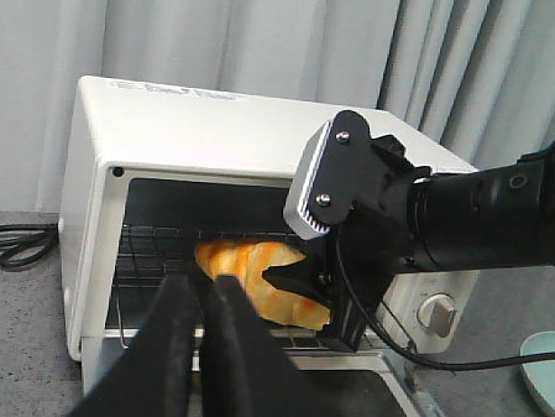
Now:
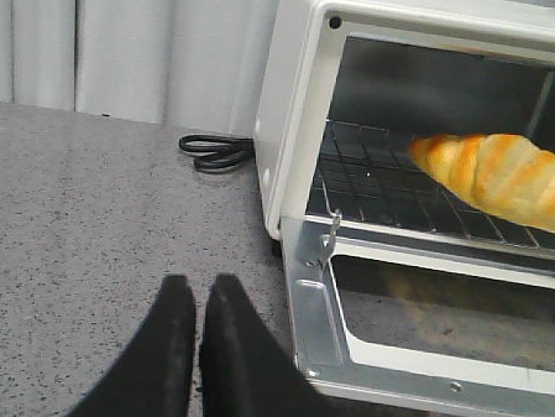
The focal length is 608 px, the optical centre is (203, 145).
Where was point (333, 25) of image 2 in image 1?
[116, 173]
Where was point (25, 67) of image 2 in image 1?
out of view
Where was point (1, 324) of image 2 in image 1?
out of view
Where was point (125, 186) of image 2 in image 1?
out of view
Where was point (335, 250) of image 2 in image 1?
hidden
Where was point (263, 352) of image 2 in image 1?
on the gripper
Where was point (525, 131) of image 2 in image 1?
hidden
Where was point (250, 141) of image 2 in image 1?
[56, 226]
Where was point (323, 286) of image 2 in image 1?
out of view
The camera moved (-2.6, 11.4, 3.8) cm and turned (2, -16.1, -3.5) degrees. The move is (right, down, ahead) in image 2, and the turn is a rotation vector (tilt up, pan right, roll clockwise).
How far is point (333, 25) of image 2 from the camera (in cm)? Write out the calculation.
Match in image 1: (116, 173)
Lens distortion: small
Corrected for the turn = (116, 173) rotated by (-2, 16.1, 3.5) degrees = (286, 194)
Shift in y = 194 - 25 = 169 px
Pixels from centre = 194 - 145 = 49 px
Depth = (focal length · move down - pixels from centre · move ahead) / shift = (608 · 11.4 - 49 · 3.8) / 169 = (6931.2 - 186.2) / 169 = 6745 / 169 = 39.9 cm
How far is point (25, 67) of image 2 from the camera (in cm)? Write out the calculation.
Match in image 1: out of view, so can't triangulate
Depth ≈ 70.6 cm
